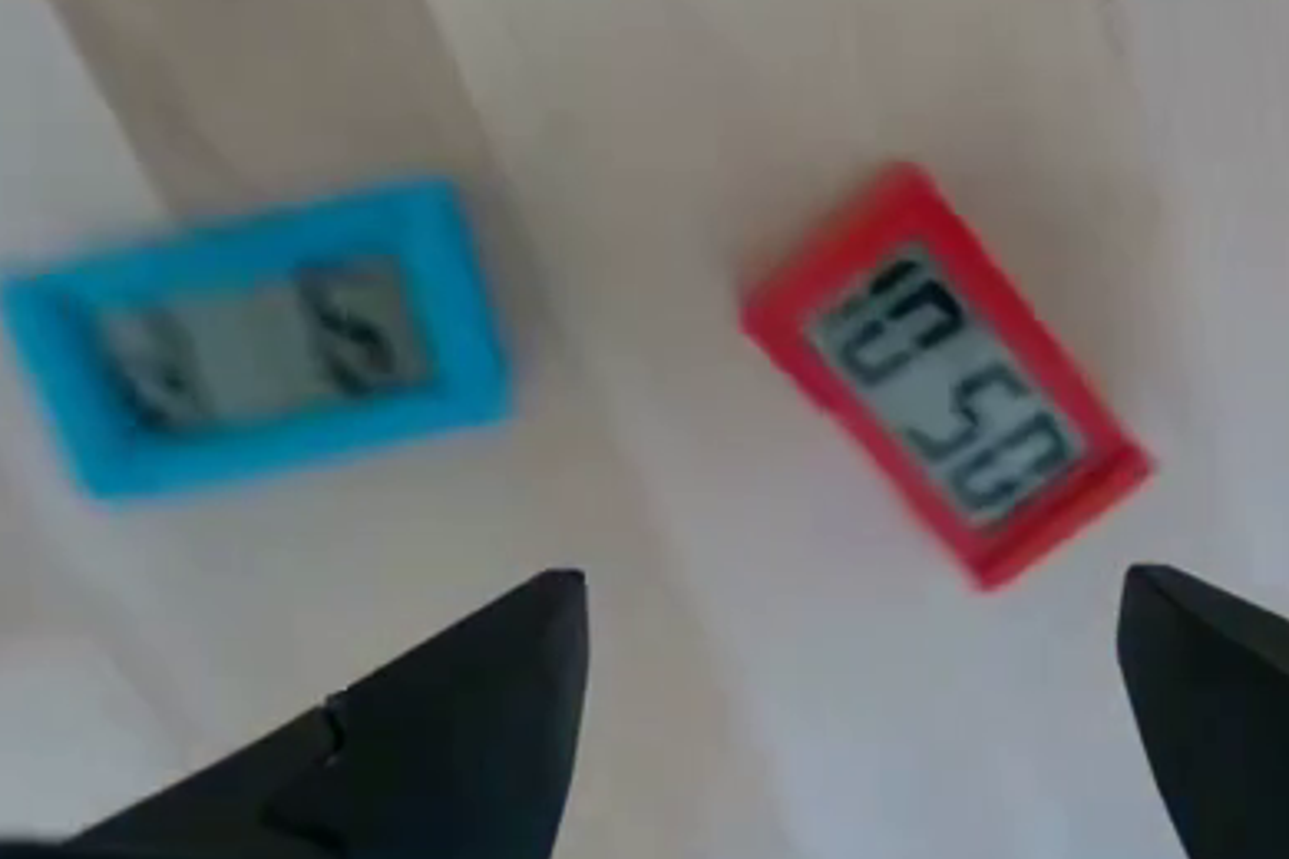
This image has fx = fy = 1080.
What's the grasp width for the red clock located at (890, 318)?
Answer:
The true width of the red clock located at (890, 318) is 3.3 centimeters.
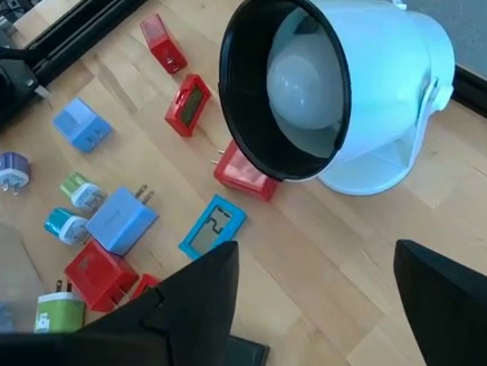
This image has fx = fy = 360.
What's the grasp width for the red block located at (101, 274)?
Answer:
The true width of the red block located at (101, 274) is 6.3 centimeters.
